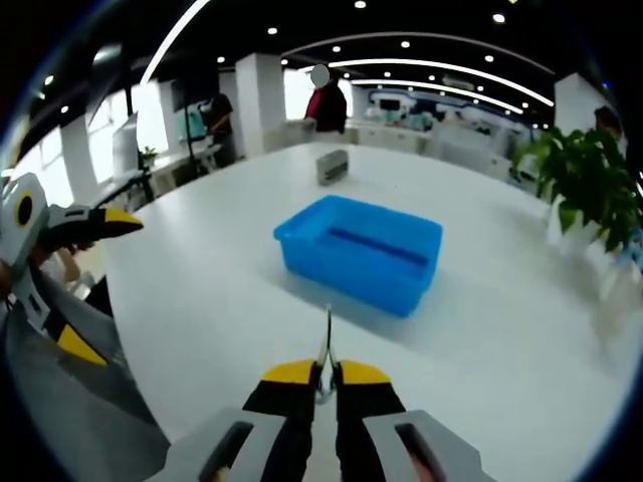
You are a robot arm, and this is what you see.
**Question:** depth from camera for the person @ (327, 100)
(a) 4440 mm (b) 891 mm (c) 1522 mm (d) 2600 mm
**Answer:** (c)

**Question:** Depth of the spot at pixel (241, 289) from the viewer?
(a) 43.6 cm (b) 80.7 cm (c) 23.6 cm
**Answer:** (c)

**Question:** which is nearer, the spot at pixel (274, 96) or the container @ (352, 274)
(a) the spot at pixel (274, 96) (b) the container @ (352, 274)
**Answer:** (b)

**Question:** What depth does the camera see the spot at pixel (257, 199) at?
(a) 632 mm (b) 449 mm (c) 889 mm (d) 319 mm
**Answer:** (b)

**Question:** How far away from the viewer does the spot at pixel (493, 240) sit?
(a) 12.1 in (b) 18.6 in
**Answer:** (a)

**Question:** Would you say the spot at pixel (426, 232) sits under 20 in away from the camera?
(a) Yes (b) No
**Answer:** (a)

